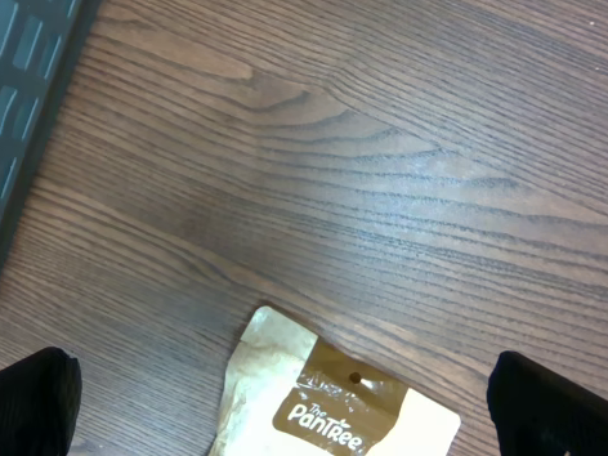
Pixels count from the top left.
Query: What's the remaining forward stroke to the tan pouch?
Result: 12.1 centimetres
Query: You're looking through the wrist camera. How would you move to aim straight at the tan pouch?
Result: Right 2.4 centimetres, then down 14.9 centimetres
